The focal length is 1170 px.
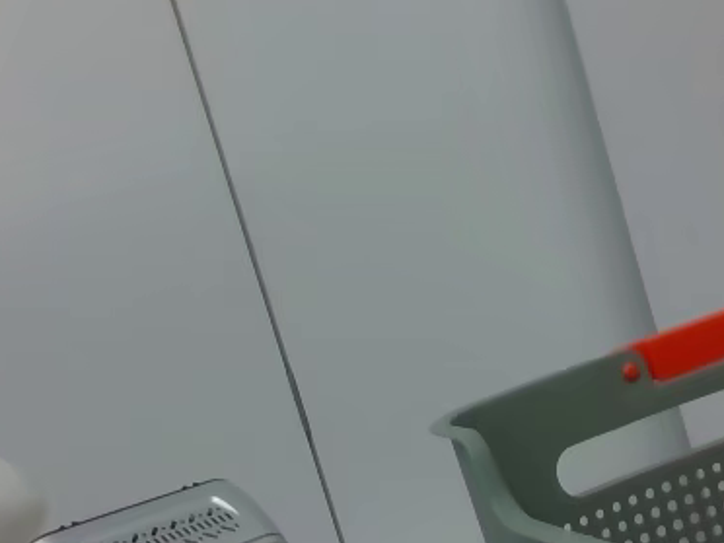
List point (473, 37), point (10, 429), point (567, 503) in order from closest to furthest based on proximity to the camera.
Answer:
point (567, 503) → point (10, 429) → point (473, 37)

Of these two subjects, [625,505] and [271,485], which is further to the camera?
[271,485]

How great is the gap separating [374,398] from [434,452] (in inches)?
2.58

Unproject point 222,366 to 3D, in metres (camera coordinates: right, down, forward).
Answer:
(-0.100, 0.069, 0.841)

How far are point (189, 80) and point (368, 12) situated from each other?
0.476 feet

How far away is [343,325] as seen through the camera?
874mm

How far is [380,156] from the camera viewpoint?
0.886 meters

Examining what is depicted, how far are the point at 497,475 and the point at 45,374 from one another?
40.9 centimetres

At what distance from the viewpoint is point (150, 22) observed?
2.712ft

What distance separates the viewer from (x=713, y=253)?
0.841 metres

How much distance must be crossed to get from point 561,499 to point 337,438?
0.301m

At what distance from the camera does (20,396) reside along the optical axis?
2.596 feet

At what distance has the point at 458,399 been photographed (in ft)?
2.968

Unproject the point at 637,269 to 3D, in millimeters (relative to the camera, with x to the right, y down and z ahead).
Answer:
(221, -1, 956)

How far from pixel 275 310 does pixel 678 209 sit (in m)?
0.300

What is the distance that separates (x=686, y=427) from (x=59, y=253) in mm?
512

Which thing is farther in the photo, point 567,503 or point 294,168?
point 294,168

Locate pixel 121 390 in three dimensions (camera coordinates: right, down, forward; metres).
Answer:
(-0.168, 0.083, 0.815)

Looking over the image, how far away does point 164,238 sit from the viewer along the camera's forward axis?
0.828m

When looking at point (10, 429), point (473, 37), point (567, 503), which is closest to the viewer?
point (567, 503)

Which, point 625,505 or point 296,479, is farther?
point 296,479

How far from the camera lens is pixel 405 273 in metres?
0.892

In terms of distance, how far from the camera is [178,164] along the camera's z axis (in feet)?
2.730
